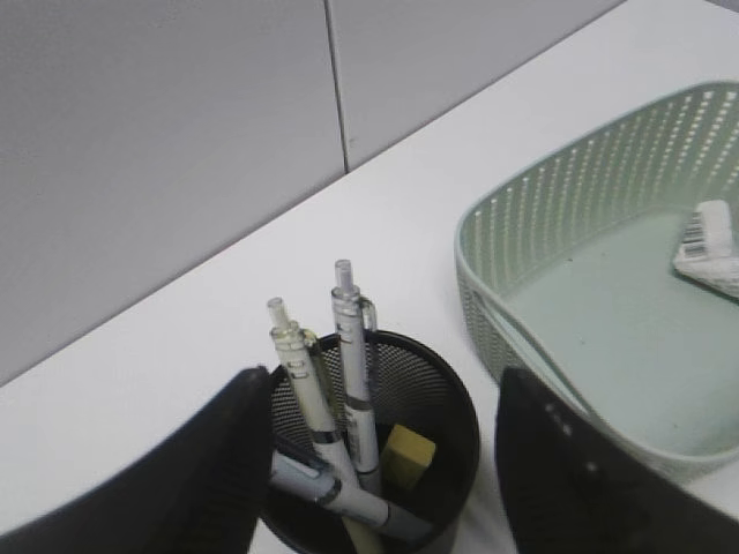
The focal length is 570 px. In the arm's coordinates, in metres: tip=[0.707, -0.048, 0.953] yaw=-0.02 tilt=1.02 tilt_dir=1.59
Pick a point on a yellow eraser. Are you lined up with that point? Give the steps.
Yellow eraser: pixel (408, 451)
Spot straight below the gripper: (396, 546)
Offset right in the image ≈ 0.005 m
Offset up in the image ≈ 0.029 m
Image right, in the arm's axes = (cos(yaw), sin(yaw)) = (cos(-0.02), sin(-0.02)) = (1.000, -0.020)
Image up, in the arm's axes = (-sin(yaw), cos(yaw)) = (0.020, 1.000)
Move = offset right × image right + offset up × image up = 0.005 × (1.000, -0.020) + 0.029 × (0.020, 1.000) = (0.006, 0.029) m
Goal = tip + move = (0.707, -0.048) + (0.006, 0.029) = (0.713, -0.019) m
Distance to move = √(0.006² + 0.029²) = 0.030 m
Lined up (within 0.02 m)? 0.030 ≥ 0.02, so no
